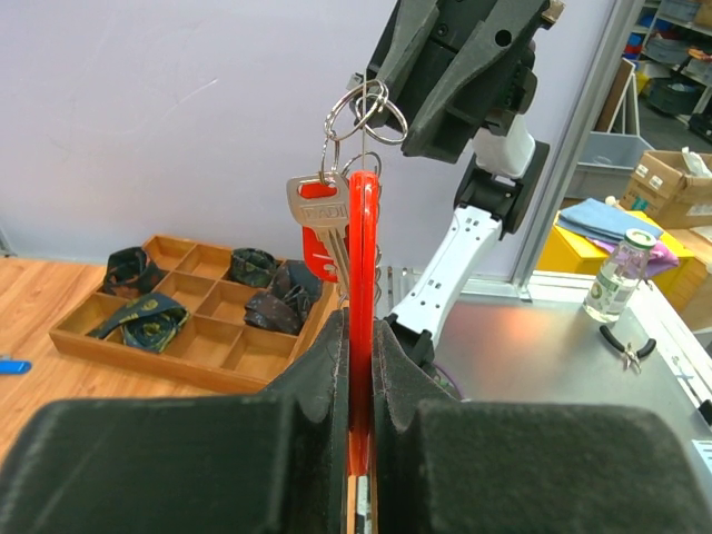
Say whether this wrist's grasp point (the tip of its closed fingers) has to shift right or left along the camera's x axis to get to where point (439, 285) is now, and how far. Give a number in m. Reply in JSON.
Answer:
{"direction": "right", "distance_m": 0.097}

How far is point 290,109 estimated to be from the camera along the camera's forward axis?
26.50 inches

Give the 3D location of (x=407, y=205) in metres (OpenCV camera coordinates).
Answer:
(0.080, -0.117, 0.780)

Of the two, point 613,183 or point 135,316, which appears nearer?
point 135,316

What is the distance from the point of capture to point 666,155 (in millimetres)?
1464

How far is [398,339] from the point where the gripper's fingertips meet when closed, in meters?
0.376

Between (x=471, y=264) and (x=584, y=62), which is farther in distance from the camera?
(x=584, y=62)

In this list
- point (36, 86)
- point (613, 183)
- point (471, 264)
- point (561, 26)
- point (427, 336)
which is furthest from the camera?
point (613, 183)

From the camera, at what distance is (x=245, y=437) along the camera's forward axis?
0.107ft

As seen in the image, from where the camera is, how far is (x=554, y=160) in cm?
70.5

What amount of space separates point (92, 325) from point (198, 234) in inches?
9.48

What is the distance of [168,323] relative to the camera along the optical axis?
2.042ft

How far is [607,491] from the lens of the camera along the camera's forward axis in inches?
1.19

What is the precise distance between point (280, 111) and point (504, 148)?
36.0 cm

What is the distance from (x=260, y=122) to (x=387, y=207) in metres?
0.257

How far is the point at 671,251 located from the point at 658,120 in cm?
456.2

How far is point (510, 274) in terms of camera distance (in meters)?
0.850

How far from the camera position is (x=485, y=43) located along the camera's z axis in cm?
20.2

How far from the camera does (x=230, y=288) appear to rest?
2.348 feet

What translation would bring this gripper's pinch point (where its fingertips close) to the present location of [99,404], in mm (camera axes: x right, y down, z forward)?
(-20, -8, -115)

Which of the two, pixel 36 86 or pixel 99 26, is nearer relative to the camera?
pixel 99 26

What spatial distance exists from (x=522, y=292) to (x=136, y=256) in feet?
2.260

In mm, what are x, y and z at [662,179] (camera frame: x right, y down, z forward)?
(968, -295, 1388)

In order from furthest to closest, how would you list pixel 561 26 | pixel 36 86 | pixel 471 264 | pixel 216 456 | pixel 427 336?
pixel 36 86 → pixel 561 26 → pixel 471 264 → pixel 427 336 → pixel 216 456

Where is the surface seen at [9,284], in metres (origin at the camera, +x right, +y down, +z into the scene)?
(-0.606, 0.023, 0.735)

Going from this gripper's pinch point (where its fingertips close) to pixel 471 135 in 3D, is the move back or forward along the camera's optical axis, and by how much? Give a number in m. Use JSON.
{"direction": "forward", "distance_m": 0.090}

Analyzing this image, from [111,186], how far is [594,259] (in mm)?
1139
